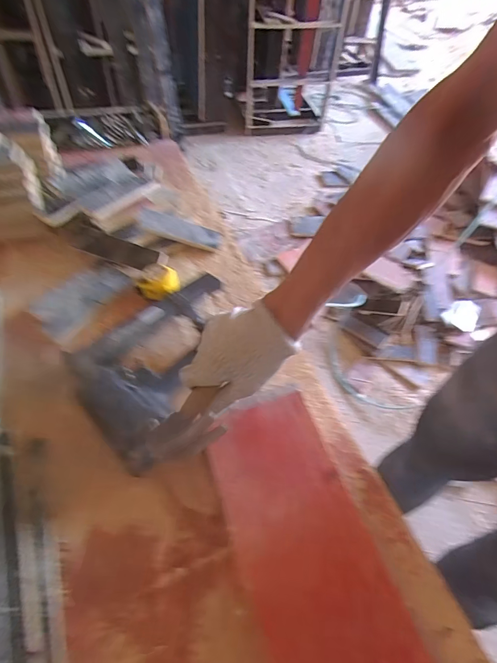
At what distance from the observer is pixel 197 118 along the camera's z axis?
232.6cm

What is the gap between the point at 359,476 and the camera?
1.686ft

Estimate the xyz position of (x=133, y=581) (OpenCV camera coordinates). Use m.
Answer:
(-0.136, 0.295, 0.423)

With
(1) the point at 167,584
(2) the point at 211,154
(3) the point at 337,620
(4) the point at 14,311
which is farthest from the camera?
(2) the point at 211,154

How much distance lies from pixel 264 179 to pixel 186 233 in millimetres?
1499

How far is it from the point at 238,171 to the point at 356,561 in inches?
79.56

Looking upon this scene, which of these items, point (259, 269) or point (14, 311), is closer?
point (14, 311)

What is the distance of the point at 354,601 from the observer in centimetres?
38.2

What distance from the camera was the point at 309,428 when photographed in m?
0.485

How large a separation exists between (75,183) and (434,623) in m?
0.927

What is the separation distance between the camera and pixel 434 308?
154.5cm

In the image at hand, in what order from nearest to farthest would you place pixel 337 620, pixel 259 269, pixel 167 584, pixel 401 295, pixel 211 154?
1. pixel 337 620
2. pixel 167 584
3. pixel 401 295
4. pixel 259 269
5. pixel 211 154

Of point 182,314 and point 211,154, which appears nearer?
point 182,314

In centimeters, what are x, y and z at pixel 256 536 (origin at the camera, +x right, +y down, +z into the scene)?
(1.0, 23.6, 41.3)

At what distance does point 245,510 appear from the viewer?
1.409ft

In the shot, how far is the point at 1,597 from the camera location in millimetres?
380

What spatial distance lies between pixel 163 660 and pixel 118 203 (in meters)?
0.718

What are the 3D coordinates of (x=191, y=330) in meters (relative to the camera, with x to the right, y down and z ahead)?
(-0.101, -0.002, 0.632)

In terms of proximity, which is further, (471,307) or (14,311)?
(471,307)

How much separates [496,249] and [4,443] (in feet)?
6.639

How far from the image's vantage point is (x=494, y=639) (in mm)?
916

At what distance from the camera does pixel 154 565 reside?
43.4 centimetres

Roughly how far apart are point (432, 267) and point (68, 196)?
1.516m
